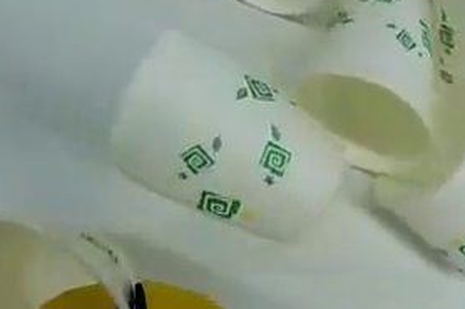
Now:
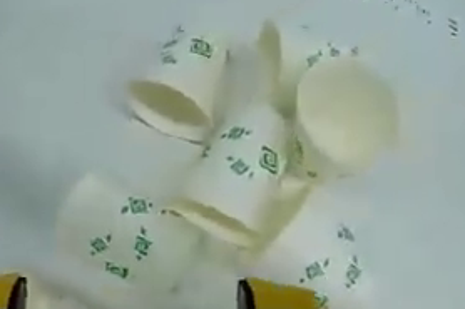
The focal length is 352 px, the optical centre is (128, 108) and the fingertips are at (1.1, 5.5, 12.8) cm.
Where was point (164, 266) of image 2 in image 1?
[301, 199]
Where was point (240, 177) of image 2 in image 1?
[409, 54]
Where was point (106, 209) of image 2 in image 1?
[207, 94]
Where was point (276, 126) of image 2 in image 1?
[423, 2]
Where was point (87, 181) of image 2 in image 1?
[172, 42]
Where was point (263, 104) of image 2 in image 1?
out of view
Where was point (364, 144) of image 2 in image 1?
out of view
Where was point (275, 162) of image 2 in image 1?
[431, 48]
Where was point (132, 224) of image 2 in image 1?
[257, 120]
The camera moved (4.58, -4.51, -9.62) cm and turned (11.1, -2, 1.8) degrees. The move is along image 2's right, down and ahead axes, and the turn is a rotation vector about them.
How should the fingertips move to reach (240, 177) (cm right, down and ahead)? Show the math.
In image 1: (409, 54)
Lens distortion: too large to triangulate
Depth by eye: about 19.8 cm
Right of the camera: about 6.6 cm
Down from the camera: about 4.1 cm
From the fingertips = (right, down, depth) - fingertips = (6.6, 4.1, 19.8) - (1.1, 5.5, 12.8) = (5.5, -1.4, 7.0) cm
Between the fingers? no
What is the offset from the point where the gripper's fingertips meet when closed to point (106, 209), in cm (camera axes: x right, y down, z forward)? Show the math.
In image 1: (207, 94)
Lens distortion: small
Without the rotation = (207, 94) rotated by (-11.1, 2, -1.8) degrees = (222, 160)
Disparity in x = 222 - 106 = 116 px
Pixels from centre = 222 - 128 = 94 px
Depth = (focal length * move right - pixels from centre * move ahead) / disparity = (352 * 4.58 - 94 * (-9.62)) / 116 = (1612.16 - (-904.28)) / 116 = 2516.44 / 116 = 21.7 cm
Right of the camera: about -1.4 cm
Down from the camera: about 6.4 cm
From the fingertips = (right, down, depth) - fingertips = (-1.4, 6.4, 21.7) - (1.1, 5.5, 12.8) = (-2.5, 0.9, 8.9) cm
Between the fingers? no
